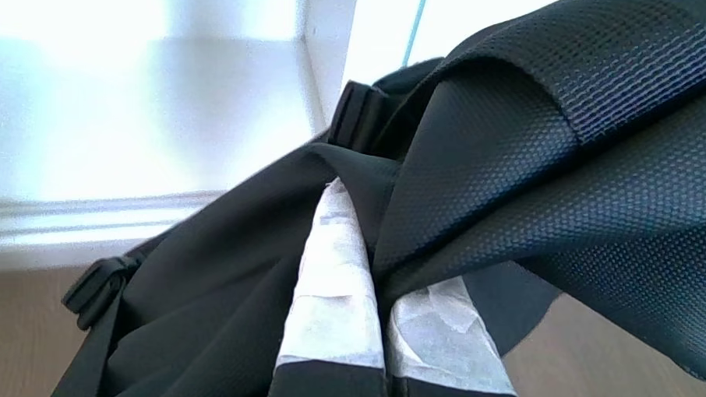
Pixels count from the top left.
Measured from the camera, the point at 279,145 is 44.1 inches away.
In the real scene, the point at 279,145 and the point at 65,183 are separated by 17.5 inches, point to point.
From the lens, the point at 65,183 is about 37.8 inches away.
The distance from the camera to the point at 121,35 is 44.2 inches.
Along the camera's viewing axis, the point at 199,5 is 43.4 inches out.
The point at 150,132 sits 42.8 inches from the camera.
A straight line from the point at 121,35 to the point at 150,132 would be 9.5 inches long.
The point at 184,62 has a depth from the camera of 48.3 inches.
